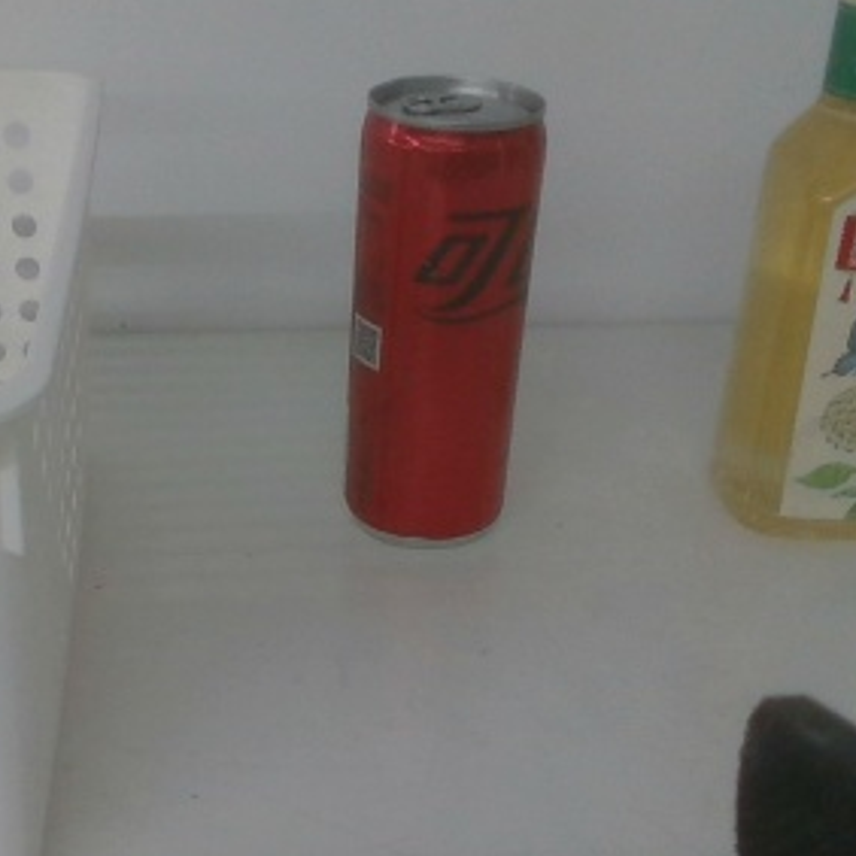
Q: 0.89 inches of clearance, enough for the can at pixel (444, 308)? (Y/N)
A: N
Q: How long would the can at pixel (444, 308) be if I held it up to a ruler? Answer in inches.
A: 5.9 inches.
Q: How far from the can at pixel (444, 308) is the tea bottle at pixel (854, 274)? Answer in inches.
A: They're about 5.0 inches apart.
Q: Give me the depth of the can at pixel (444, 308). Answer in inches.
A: I'd estimate 16.3 inches.
